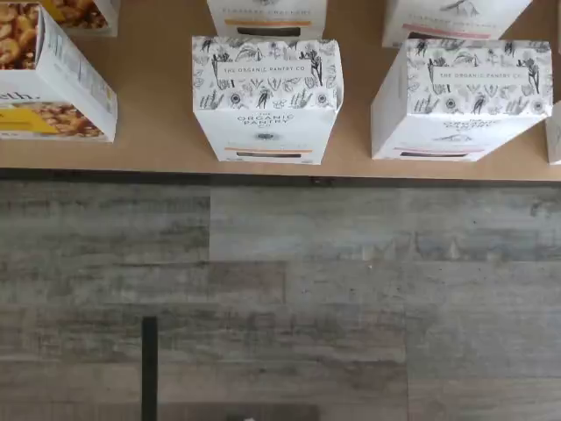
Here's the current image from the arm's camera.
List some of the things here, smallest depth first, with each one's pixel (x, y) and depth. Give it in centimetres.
white patterned cracker box: [254, 100], 43.2 cm
white patterned cracker box: [439, 99], 43.6 cm
white patterned cracker box: [49, 90], 45.7 cm

